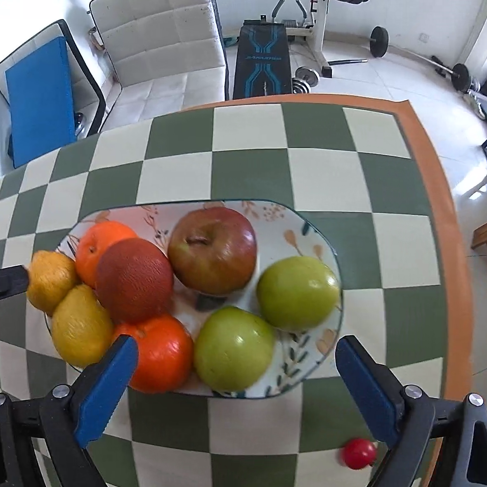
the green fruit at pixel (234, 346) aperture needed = 5 cm
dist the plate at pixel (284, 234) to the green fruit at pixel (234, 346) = 10 cm
